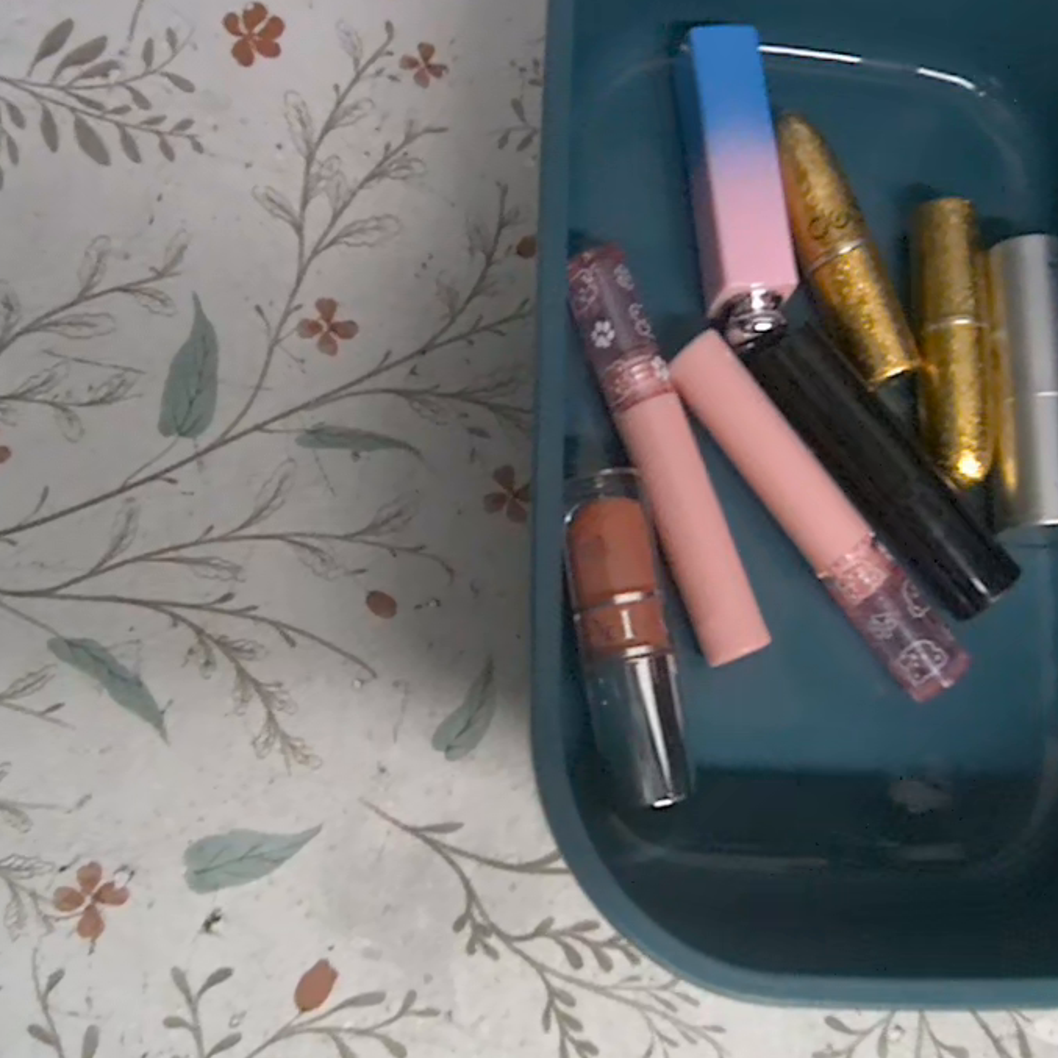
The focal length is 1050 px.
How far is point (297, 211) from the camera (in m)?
0.28
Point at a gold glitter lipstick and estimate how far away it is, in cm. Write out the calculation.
Pixel: (825, 219)
Endpoints: (779, 114), (888, 380)
Span in pixels = √((888 - 779)² + (380 - 114)²) = 287 px
True span ≈ 7.5 cm
Depth = focal length · true span / span in pixels = 1050 · 7.5 / 287 = 27.4 cm
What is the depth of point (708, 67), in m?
0.27
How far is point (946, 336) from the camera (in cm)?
27.6
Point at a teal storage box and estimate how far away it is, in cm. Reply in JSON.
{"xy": [1035, 836], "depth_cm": 27.0}
